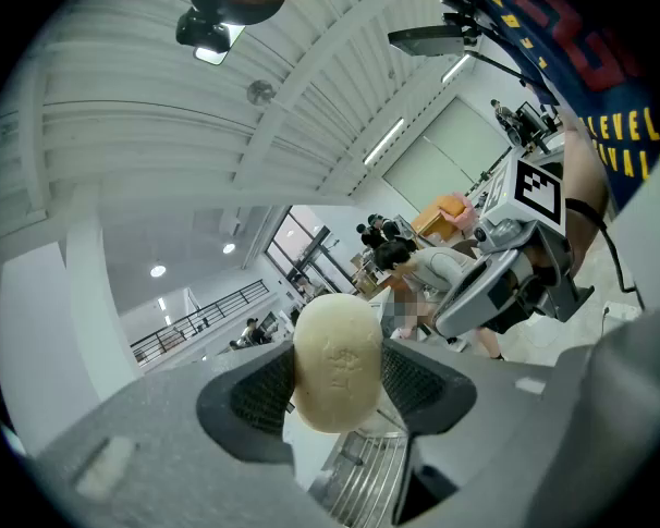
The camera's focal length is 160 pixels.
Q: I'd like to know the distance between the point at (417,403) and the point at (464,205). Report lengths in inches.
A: 167.6 in.
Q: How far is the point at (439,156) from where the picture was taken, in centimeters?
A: 353.2 cm.
